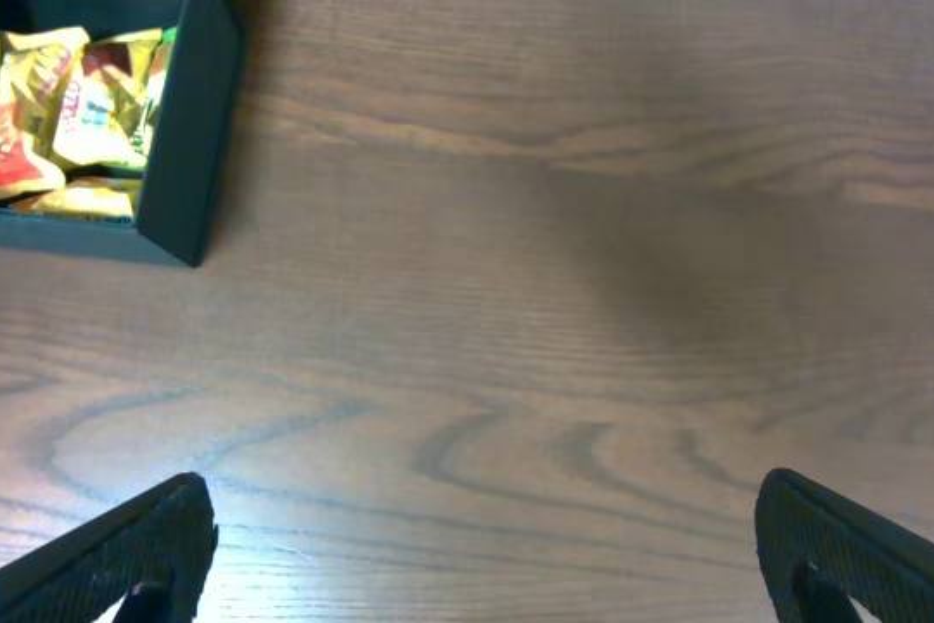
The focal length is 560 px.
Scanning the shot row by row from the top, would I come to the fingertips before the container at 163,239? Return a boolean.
false

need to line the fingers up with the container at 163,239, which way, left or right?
left

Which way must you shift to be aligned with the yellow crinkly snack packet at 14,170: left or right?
left

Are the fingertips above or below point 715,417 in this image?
below

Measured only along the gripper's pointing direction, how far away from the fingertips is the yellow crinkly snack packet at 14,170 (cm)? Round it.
about 26 centimetres

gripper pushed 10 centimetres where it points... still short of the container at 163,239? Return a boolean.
true

